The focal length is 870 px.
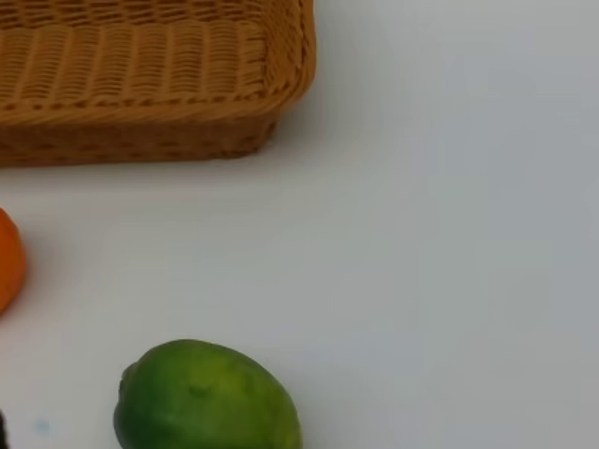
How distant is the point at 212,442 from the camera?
36.0cm

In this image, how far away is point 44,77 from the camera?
604mm

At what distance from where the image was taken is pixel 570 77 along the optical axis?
0.600 m

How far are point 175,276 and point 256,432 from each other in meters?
0.148

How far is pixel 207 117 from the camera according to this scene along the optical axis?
0.490 m

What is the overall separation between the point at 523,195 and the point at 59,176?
0.287 metres

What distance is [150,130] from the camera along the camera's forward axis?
0.514 metres

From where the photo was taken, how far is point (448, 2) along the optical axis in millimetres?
667

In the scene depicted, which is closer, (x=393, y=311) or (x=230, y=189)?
(x=393, y=311)

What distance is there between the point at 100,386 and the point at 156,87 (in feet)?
0.771

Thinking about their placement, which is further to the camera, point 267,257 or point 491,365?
point 267,257

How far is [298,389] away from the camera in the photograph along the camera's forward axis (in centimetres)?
43.7

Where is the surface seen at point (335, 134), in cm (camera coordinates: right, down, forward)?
(2.4, -5.9, 56.8)

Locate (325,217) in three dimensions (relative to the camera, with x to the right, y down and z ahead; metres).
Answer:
(0.016, -0.004, 0.518)

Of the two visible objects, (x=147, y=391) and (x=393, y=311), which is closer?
(x=147, y=391)

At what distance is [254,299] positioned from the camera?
47.8 centimetres

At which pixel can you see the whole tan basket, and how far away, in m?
(80, 44), 0.635 m

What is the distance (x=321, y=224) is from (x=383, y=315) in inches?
2.95

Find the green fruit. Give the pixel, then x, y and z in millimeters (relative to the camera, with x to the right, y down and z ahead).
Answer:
[208, 416], at (-38, 80, 361)
